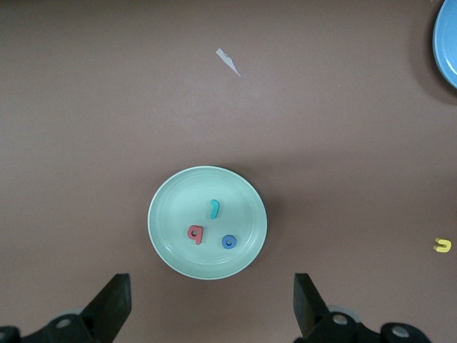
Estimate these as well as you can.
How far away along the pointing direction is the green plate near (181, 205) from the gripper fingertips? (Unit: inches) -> 12.1 inches.
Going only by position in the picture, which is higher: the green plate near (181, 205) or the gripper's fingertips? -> The green plate near (181, 205).
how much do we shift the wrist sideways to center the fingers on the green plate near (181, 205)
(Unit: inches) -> Left 2.9 inches.
